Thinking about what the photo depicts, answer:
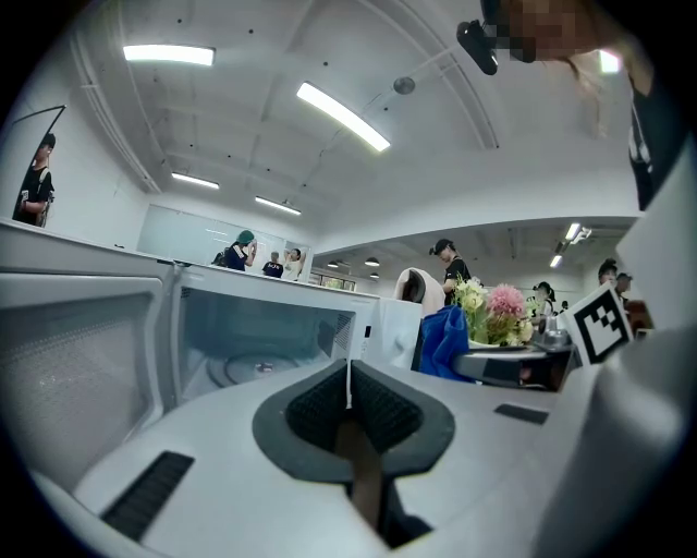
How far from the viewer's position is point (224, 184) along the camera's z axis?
3882 mm

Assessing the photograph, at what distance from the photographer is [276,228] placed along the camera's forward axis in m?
5.090

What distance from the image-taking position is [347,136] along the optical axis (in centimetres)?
251.0

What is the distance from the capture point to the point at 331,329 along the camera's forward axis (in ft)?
1.265

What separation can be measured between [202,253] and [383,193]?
5183mm

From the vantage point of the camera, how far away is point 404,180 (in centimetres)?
299.3

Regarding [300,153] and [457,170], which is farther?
[300,153]

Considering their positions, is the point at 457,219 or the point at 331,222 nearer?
the point at 457,219

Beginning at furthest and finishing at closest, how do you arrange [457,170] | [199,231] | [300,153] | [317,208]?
[317,208]
[199,231]
[300,153]
[457,170]

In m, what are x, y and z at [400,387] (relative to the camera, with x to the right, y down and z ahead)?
(0.025, 0.052, 0.069)

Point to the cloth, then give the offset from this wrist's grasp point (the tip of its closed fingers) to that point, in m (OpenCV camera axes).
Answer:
(445, 341), offset (0.099, 0.016, 0.050)

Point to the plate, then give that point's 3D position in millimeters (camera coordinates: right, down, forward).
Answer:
(245, 370), at (-227, 202, 301)

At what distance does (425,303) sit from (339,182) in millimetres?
4284

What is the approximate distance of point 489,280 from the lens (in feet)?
11.122

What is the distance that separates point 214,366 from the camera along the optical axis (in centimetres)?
26.6

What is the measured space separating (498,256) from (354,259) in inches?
166.49

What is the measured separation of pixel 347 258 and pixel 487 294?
5.459m

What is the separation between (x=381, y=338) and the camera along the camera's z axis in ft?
0.960

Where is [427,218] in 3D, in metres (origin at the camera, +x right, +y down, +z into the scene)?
(1.370, -1.050, 2.606)
